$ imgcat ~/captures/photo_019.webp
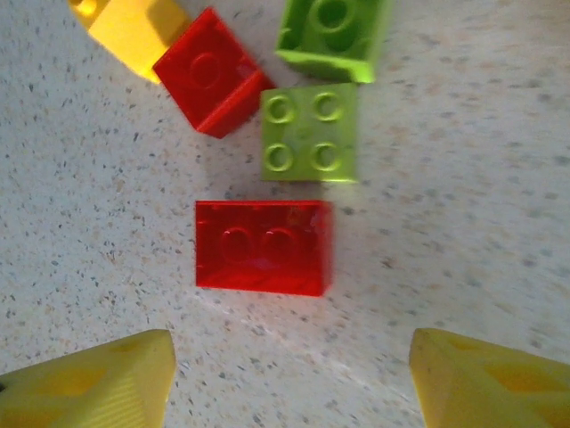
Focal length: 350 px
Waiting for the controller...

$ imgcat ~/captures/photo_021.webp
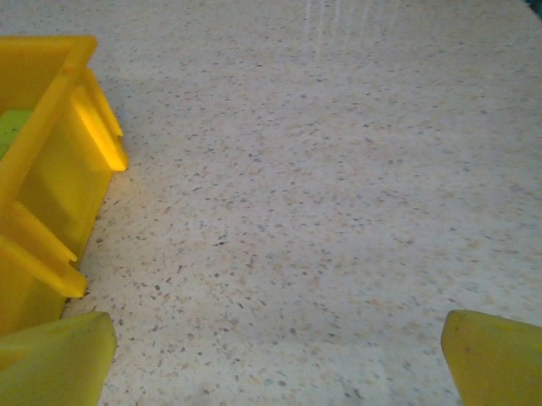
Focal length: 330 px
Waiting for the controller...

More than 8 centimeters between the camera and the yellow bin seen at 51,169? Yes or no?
Yes.
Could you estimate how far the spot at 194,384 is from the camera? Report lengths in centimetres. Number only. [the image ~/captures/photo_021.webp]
15.5
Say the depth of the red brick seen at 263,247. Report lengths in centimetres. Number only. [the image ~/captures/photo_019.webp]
12.2
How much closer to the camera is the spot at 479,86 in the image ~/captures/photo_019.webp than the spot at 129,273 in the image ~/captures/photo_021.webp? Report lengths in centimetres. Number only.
7.0
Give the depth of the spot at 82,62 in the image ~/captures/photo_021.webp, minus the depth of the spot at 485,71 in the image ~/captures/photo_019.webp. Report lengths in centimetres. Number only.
5.8
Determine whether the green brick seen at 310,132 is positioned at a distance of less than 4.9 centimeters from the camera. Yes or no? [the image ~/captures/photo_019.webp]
No.
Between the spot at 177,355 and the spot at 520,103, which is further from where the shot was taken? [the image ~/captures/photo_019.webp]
spot at 177,355
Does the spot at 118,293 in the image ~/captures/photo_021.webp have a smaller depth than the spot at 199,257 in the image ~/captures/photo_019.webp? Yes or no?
No.
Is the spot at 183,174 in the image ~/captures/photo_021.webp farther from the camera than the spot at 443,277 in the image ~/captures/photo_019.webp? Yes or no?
Yes.
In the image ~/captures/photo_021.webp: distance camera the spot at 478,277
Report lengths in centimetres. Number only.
18.5
